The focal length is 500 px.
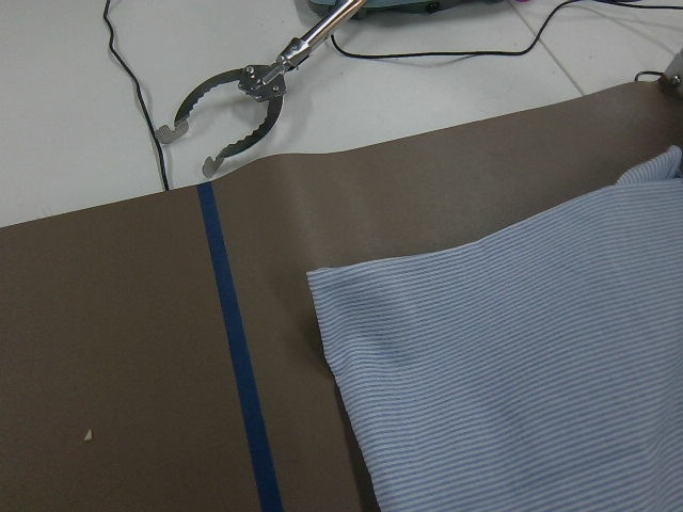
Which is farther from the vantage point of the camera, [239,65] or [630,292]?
[239,65]

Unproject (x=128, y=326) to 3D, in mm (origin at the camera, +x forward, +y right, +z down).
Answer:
(288, -124, 40)

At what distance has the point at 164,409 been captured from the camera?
26.5cm

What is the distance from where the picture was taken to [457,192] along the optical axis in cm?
34.0

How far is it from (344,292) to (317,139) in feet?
0.890

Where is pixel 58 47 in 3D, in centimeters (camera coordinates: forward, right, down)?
(57.5, -33.0, -24.6)

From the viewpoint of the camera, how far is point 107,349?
0.923ft

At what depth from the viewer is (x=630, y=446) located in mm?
254

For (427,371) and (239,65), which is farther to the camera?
(239,65)

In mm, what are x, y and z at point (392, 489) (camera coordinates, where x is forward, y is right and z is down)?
(242, 24, 112)

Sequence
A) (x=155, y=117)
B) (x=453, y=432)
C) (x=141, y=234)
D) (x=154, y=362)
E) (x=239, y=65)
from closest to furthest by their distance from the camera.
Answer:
(x=453, y=432) → (x=154, y=362) → (x=141, y=234) → (x=155, y=117) → (x=239, y=65)

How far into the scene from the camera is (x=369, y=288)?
0.274 m

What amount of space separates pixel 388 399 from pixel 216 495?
0.098 m

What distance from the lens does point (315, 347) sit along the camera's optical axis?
11.14 inches

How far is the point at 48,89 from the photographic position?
0.539 m

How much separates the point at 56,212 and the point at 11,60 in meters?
0.243

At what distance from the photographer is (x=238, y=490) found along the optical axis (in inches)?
9.62

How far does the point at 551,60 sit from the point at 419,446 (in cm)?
49.7

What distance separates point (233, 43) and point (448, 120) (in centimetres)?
26.9

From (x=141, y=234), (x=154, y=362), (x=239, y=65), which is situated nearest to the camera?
(x=154, y=362)

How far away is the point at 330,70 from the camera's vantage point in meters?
0.557

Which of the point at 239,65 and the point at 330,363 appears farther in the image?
the point at 239,65

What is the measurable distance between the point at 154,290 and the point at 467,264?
7.47 inches
